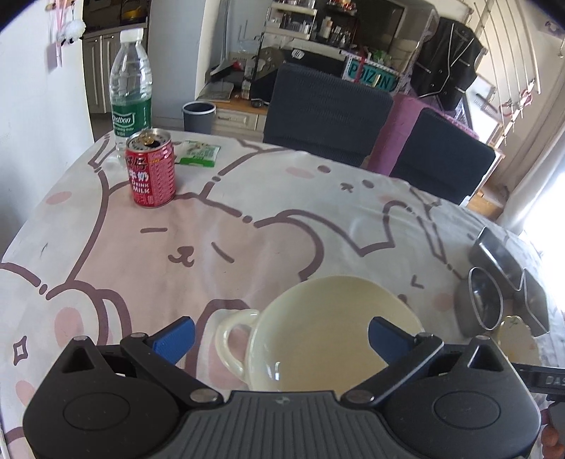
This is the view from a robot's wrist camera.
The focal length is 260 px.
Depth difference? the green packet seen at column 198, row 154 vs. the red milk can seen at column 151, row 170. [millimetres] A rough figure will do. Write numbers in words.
one hundred thirty-four millimetres
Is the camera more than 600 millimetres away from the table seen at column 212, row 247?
no
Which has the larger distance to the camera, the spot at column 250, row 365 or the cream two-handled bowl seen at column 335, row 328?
the cream two-handled bowl seen at column 335, row 328
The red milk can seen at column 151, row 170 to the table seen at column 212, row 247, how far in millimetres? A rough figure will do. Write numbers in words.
one hundred twenty-six millimetres
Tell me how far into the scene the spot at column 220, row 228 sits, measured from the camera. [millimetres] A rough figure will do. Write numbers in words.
three hundred thirty-three millimetres
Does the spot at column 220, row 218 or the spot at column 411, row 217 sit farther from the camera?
the spot at column 411, row 217
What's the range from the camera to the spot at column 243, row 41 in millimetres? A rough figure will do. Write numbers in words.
one thousand six hundred eighty-four millimetres
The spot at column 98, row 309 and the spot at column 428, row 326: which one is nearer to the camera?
the spot at column 98, row 309
